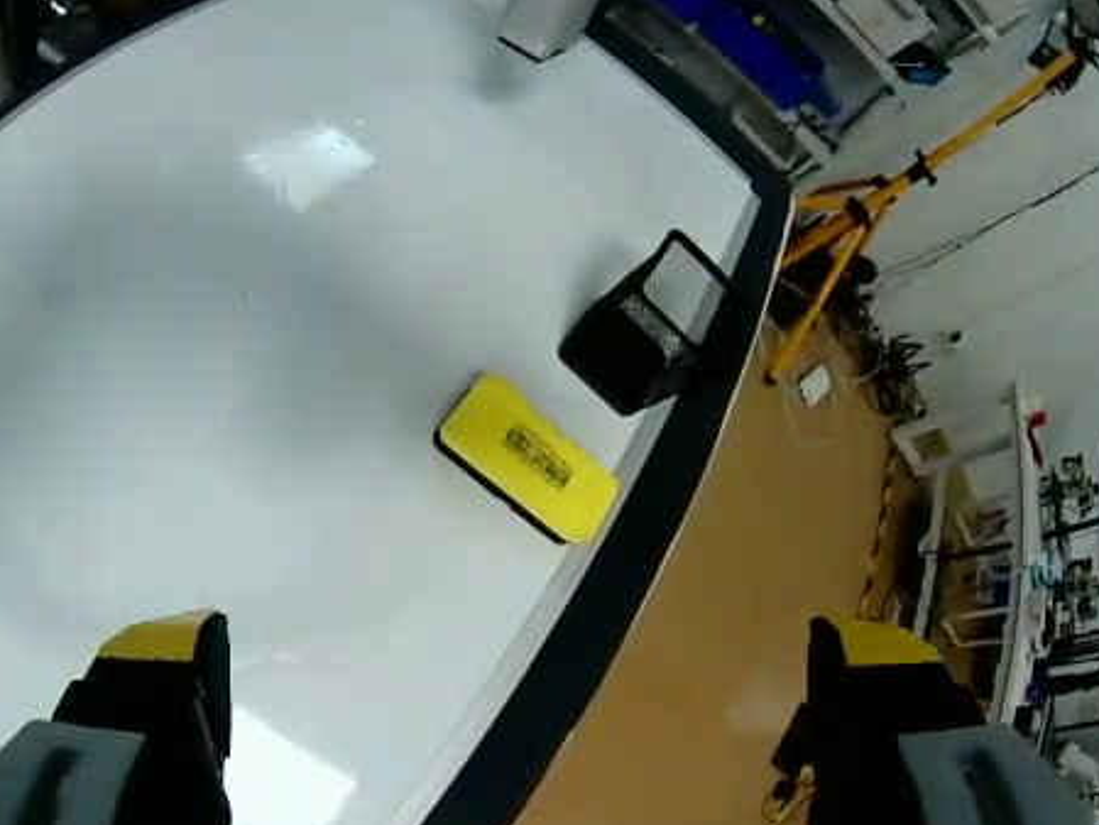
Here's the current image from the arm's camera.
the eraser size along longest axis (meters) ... 0.113
